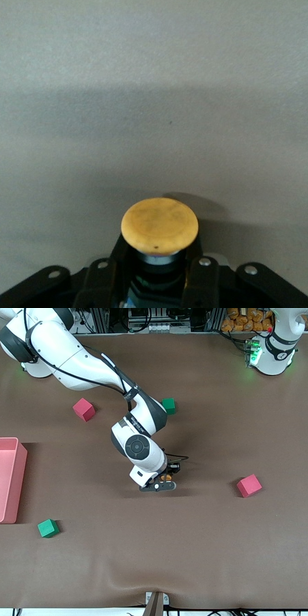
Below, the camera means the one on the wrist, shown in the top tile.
how wide is the orange cap at (x=158, y=226), more than 0.066 m?
Answer: no
